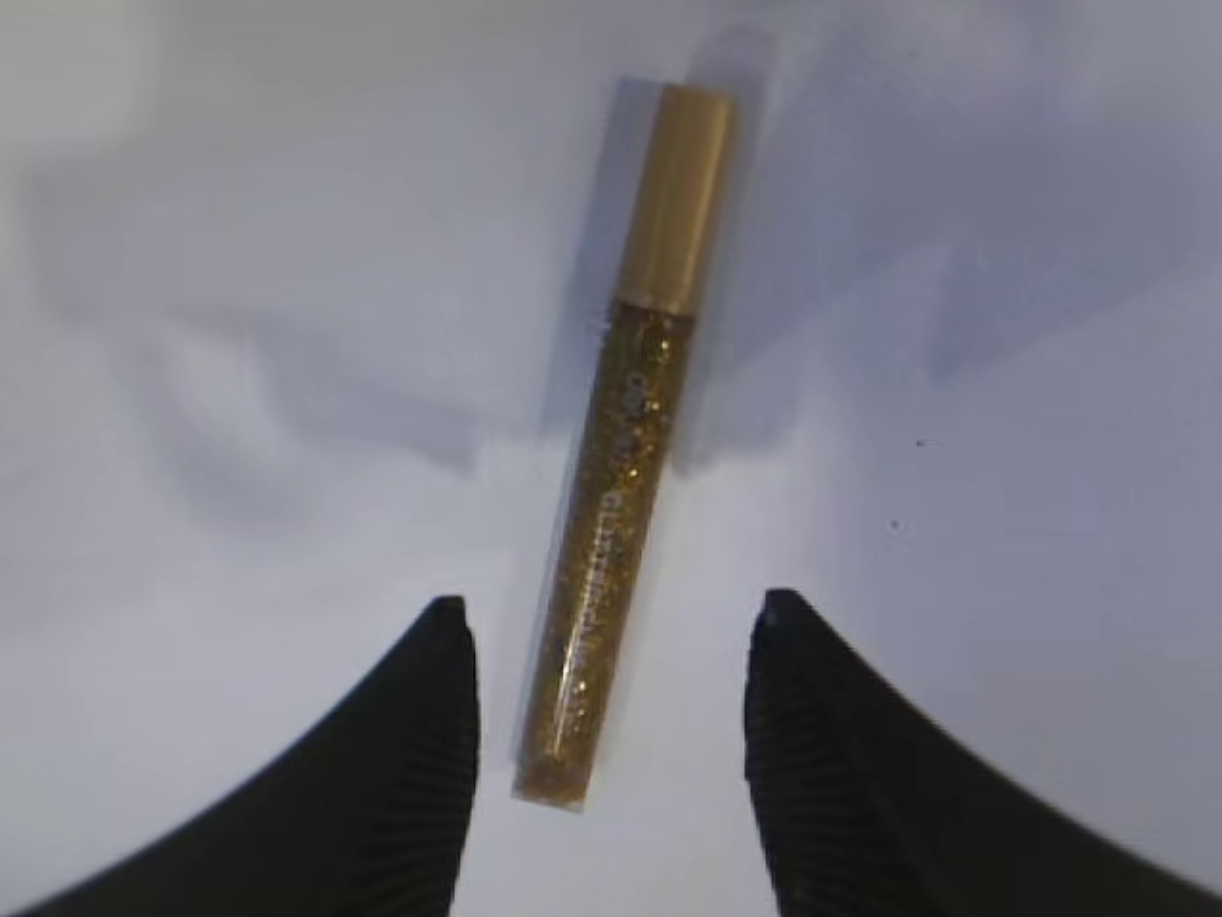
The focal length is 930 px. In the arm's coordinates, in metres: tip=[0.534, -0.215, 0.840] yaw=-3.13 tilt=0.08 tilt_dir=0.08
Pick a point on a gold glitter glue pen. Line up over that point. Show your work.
Gold glitter glue pen: pixel (642, 362)
Spot straight below the gripper: (619, 487)
Gap right in the picture ≈ 0.003 m
Gap up in the picture ≈ 0.022 m
Picture right, in the arm's axes = (cos(yaw), sin(yaw)) = (cos(-3.13), sin(-3.13)) = (-1.000, -0.012)
Picture up, in the arm's axes = (-sin(yaw), cos(yaw)) = (0.012, -1.000)
Move = gap right × picture right + gap up × picture up = 0.003 × (-1.000, -0.012) + 0.022 × (0.012, -1.000) = (-0.003, -0.022) m
New position = tip + move = (0.534, -0.215) + (-0.003, -0.022) = (0.531, -0.237) m
Distance to move = √((-0.003)² + (-0.022)²) = 0.022 m
Lined up already (within 0.02 m)? 0.022 ≥ 0.02, so no
